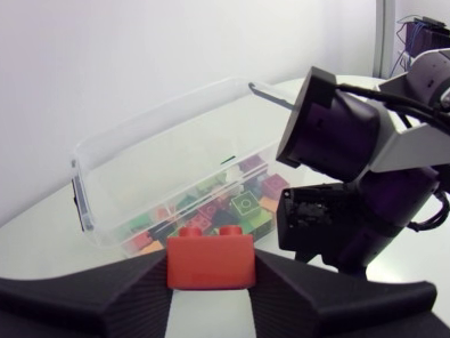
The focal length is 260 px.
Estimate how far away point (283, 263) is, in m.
0.080
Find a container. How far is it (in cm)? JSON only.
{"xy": [117, 180], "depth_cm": 35.7}
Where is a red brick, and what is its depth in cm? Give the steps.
Location: (211, 260)
Edge pixels: (210, 233), (211, 290)
Size in pixels = sqrt((211 - 210)^2 + (290 - 233)^2) = 57 px
Physical size ≈ 2.2 cm
Distance = focal length * physical size / size in pixels = 260 * 2.2 / 57 = 10.0 cm
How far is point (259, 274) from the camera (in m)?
0.089
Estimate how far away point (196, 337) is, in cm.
27.6
